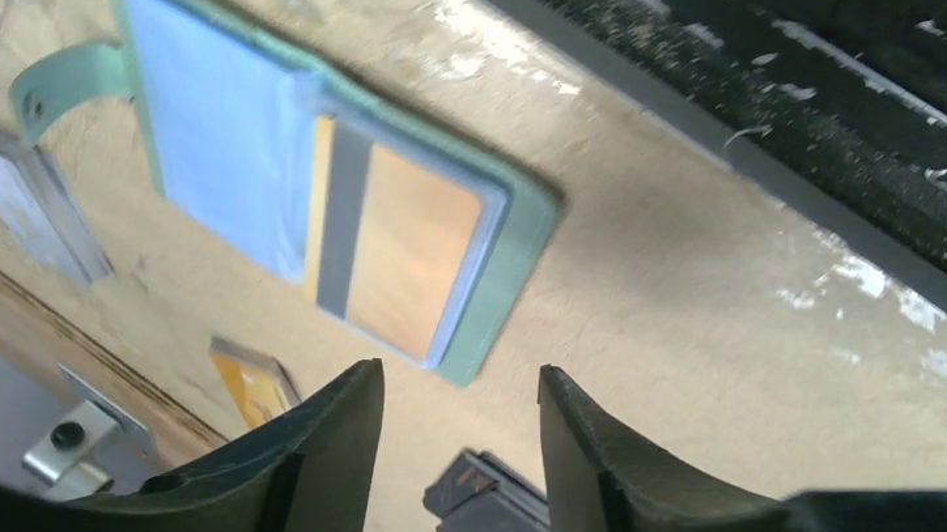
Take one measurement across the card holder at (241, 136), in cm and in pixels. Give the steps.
True span ≈ 17.2 cm
Edge pixels: (81, 45), (519, 293)
Span in pixels = √((519 - 81)² + (293 - 45)²) = 503 px
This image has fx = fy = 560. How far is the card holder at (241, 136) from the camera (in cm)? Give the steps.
Depth = focal length × true span / span in pixels = 560 × 17.2 / 503 = 19.1 cm
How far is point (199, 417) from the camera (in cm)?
44.0
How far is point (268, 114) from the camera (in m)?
0.17
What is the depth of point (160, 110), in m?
0.20
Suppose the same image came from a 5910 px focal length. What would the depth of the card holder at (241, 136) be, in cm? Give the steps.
Depth = focal length × true span / span in pixels = 5910 × 17.2 / 503 = 202.1 cm
